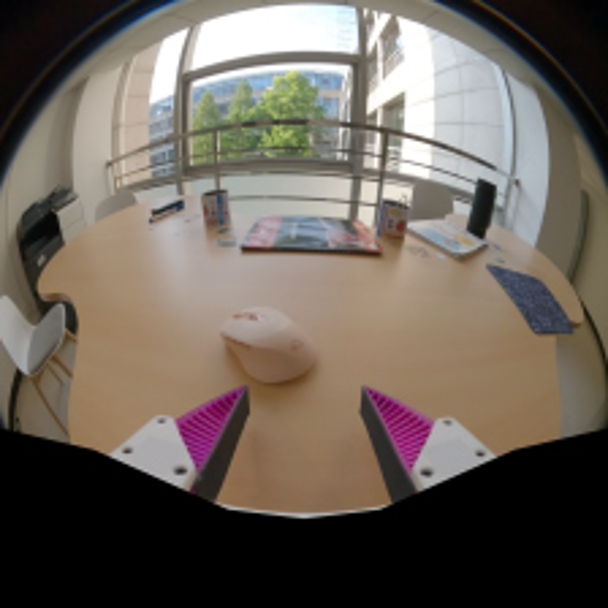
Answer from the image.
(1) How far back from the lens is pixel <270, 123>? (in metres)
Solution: 1.387 metres
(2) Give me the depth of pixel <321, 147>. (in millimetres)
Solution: 1535 millimetres
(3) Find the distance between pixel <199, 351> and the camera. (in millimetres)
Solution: 250 millimetres
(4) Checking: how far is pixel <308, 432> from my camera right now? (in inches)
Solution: 7.2 inches
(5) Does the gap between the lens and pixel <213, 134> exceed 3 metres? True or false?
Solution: False
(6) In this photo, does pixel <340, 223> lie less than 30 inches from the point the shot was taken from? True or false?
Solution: True
